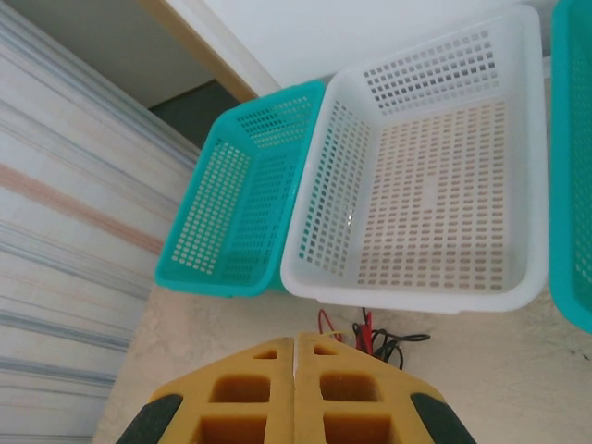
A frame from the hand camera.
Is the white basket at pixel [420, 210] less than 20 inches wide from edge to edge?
yes
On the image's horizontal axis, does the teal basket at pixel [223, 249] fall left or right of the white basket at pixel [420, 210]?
left
